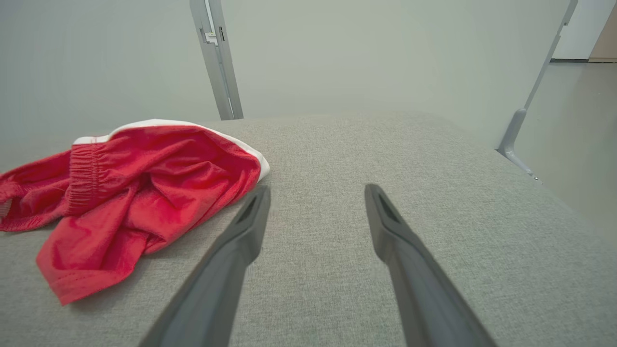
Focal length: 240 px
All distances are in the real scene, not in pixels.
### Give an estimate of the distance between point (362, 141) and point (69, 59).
846 mm

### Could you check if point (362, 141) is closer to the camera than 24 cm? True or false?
false

